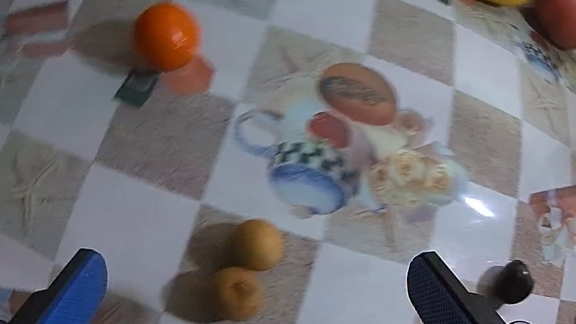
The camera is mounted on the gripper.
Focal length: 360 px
<question>Q: distance between the small brown fruit located at (239,293) and the orange located at (167,34)?
(A) 0.135 m (B) 0.068 m</question>
<answer>A</answer>
<question>How wide does the small brown fruit located at (239,293) measure?</question>
<answer>0.021 m</answer>
<question>Which is closer to the camera if you compare the small brown fruit located at (239,293) and the orange located at (167,34)?
(A) the small brown fruit (B) the orange</question>
<answer>A</answer>
